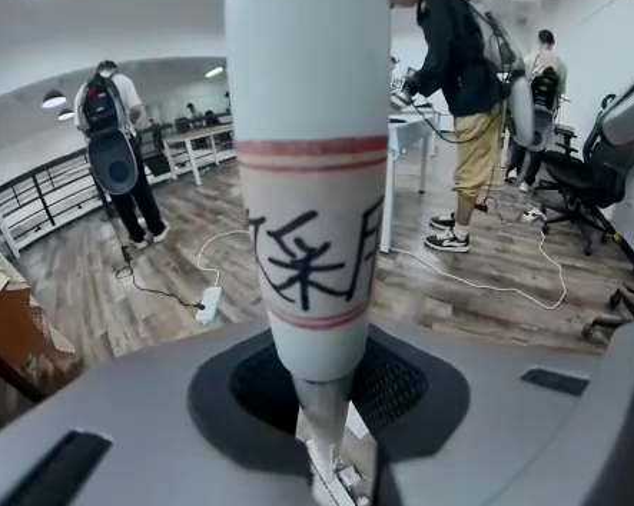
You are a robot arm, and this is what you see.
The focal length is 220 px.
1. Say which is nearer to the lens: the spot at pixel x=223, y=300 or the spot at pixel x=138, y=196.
Looks like the spot at pixel x=223, y=300.
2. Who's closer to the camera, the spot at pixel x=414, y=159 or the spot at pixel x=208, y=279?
The spot at pixel x=208, y=279 is in front.
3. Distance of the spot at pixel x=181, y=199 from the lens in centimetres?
Looks like 246 cm.
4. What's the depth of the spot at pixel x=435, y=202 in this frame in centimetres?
Looks like 181 cm.
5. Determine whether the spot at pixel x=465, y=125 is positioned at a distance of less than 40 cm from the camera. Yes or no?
no
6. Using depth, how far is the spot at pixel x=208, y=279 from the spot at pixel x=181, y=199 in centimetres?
About 177 cm apart.
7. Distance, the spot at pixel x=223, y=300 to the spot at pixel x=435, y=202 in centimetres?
Approximately 188 cm.
